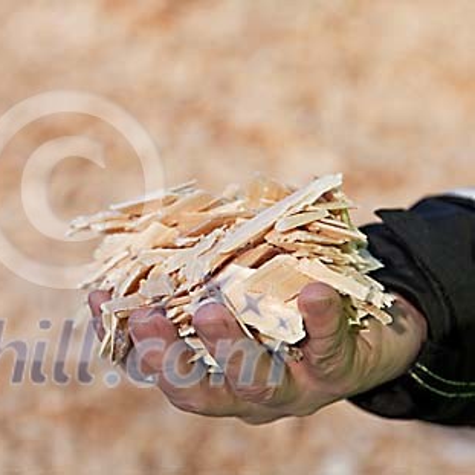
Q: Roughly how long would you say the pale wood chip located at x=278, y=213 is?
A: 2.8in
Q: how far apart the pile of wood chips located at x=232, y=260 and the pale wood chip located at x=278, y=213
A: 1.3in
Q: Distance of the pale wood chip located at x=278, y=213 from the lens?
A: 31.6in
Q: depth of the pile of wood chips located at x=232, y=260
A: 31.8in
